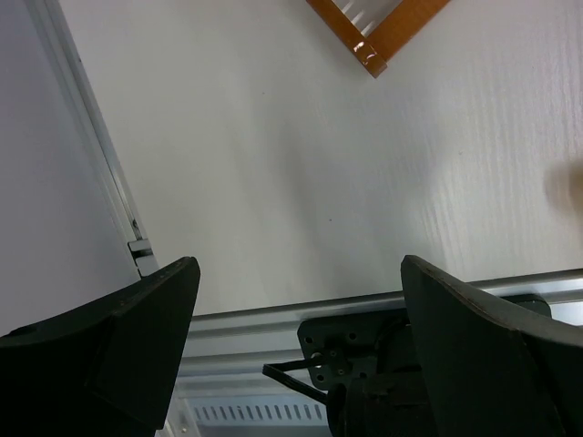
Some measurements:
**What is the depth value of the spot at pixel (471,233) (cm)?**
26.6 centimetres or so.

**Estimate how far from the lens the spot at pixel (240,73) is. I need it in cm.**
Around 27.5 centimetres.

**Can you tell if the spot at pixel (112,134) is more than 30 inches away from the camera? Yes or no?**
No

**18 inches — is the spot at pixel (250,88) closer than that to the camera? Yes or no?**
Yes

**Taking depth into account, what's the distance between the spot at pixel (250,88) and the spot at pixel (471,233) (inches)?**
Around 8.0 inches.

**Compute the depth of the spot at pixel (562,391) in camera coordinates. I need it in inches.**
The camera is 2.2 inches from the spot at pixel (562,391).

